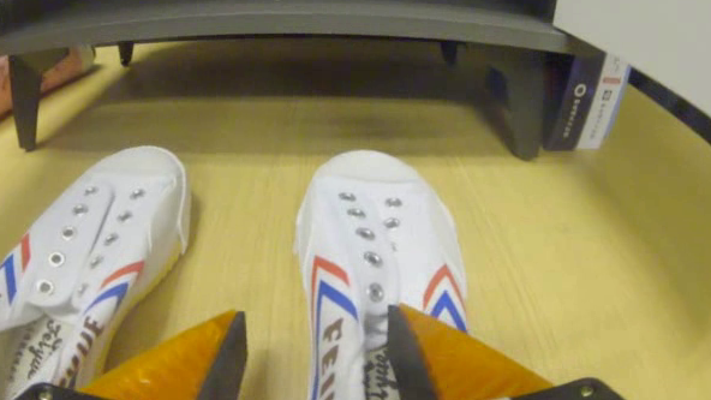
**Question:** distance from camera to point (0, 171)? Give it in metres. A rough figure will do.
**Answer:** 0.24 metres.

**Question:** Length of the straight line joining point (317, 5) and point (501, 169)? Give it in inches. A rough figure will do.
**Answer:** 8 inches.

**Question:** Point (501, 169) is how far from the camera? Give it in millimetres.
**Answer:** 303 millimetres.

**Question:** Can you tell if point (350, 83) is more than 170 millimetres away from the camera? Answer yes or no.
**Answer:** Yes.

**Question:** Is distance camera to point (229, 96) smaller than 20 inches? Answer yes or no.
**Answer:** Yes.

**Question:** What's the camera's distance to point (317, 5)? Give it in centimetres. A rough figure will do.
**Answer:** 22 centimetres.

